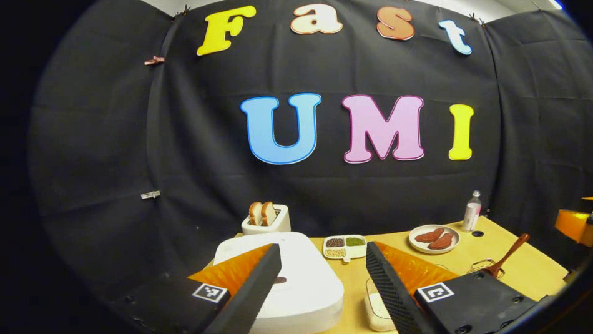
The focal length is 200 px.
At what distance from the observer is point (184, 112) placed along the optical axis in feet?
2.528

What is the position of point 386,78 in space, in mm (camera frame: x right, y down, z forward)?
(351, -396, 661)

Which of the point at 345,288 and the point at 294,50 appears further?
the point at 294,50

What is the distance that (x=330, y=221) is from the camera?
80.6 centimetres

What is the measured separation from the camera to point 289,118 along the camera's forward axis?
77.0 cm

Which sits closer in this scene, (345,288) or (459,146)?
(345,288)

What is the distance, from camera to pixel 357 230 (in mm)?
792

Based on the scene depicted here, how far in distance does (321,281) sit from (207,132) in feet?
2.517

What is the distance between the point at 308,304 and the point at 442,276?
255mm

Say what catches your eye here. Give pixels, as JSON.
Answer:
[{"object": "closed-looking rice cooker", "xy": [294, 288]}]

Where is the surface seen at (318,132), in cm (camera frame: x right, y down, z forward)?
(8.5, -15.1, 75.7)

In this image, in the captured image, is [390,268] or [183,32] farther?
[183,32]

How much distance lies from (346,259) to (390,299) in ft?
1.880

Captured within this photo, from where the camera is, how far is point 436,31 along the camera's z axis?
21.49 inches

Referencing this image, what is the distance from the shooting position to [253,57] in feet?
2.400

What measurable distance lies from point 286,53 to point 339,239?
87.7cm

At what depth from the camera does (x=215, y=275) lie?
0.087 metres

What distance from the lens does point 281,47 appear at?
0.709 m
